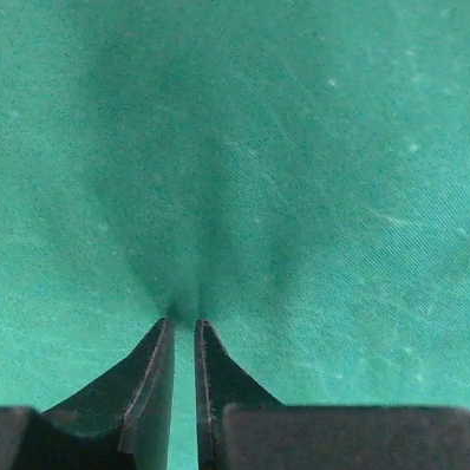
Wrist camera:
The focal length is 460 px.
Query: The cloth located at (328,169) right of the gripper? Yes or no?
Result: Yes.
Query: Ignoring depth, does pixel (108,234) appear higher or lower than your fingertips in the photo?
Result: Higher.
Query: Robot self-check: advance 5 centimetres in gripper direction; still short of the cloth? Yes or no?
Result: No.
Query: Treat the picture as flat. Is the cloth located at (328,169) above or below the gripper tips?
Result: Above.
